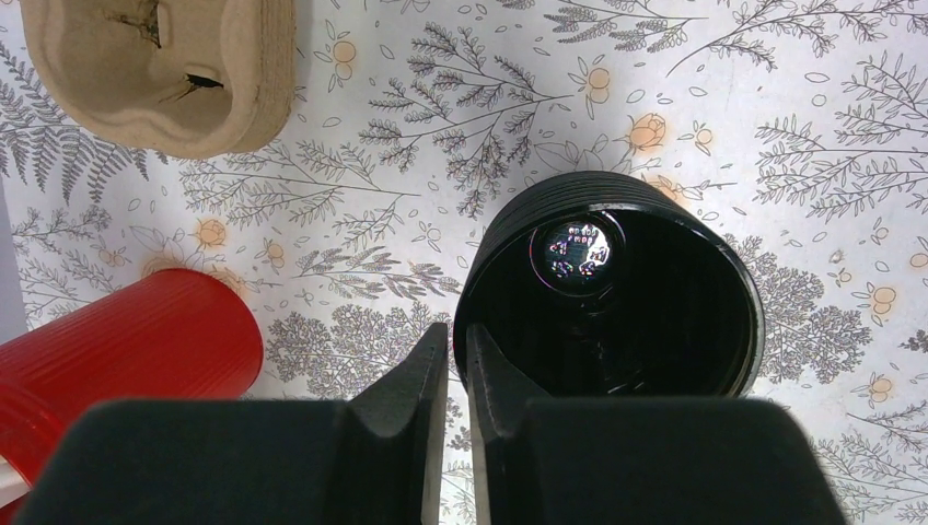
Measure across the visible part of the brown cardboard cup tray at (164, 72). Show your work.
Actual span ≈ 10.8 cm
Edges: (39, 79), (293, 79)
Span in the image = 293 - 39 = 254 px
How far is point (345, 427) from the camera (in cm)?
4.1
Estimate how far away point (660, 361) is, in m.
0.178
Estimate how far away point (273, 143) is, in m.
0.282
